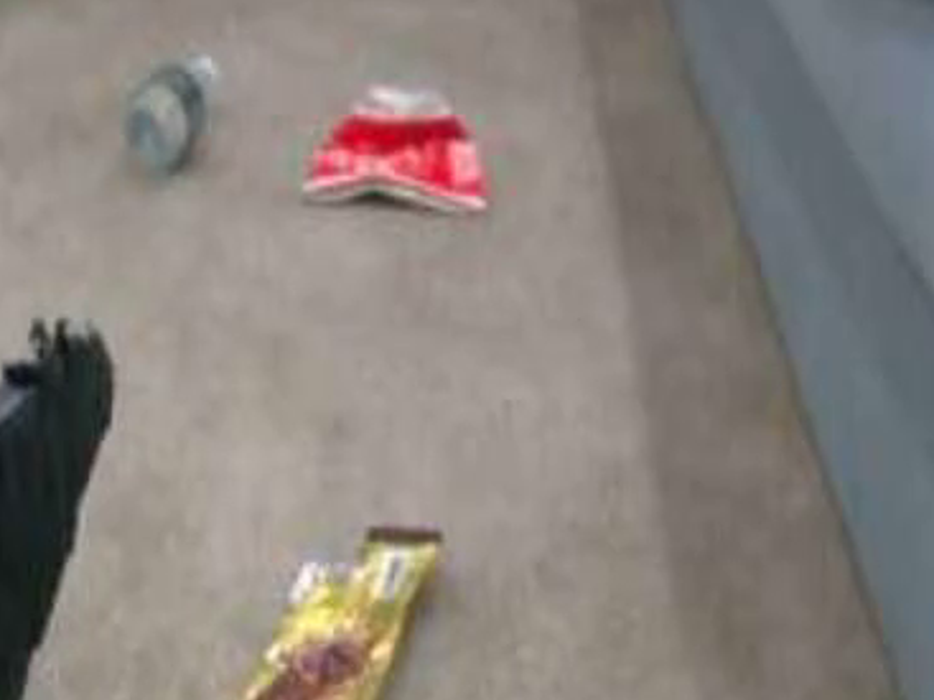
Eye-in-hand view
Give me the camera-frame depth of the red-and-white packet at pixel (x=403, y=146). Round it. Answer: 118 centimetres.
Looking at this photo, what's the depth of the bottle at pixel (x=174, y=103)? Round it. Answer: 116 centimetres.
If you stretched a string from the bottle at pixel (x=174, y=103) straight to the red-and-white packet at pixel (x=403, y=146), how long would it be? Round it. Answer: 21 centimetres.
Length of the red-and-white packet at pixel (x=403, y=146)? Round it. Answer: 15 centimetres.
